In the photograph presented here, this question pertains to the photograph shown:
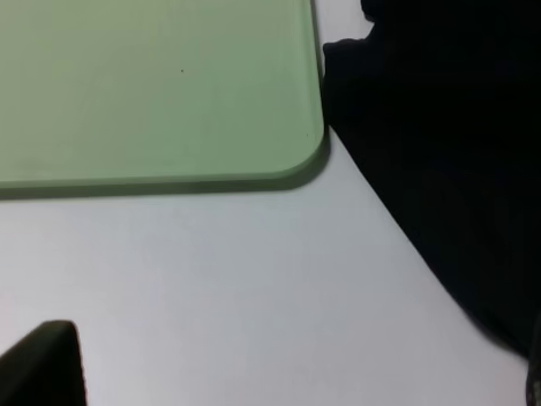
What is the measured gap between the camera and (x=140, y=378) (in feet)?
1.182

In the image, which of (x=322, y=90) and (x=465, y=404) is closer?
(x=465, y=404)

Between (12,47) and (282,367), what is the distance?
0.903 feet

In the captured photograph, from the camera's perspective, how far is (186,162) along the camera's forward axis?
42.1 cm

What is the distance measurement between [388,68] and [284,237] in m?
0.118

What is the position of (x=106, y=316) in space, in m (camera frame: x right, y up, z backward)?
(-0.087, -0.060, -0.376)

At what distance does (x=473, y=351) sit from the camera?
0.369m

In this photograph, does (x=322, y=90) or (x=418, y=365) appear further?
(x=322, y=90)

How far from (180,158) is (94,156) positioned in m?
0.052

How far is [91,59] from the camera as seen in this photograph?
46.0 centimetres

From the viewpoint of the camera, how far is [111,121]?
1.430ft

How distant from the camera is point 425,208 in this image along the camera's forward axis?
401 millimetres

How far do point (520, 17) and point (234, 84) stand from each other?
0.601ft

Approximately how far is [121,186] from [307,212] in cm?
11.1

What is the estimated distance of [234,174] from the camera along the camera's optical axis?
41.1 cm

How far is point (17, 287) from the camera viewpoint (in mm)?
384

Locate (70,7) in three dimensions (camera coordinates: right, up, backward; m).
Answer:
(-0.137, 0.134, -0.482)

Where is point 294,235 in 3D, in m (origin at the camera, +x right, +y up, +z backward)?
(0.014, -0.019, -0.401)

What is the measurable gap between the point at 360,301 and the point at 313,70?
156mm

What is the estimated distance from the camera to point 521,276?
37.6 cm
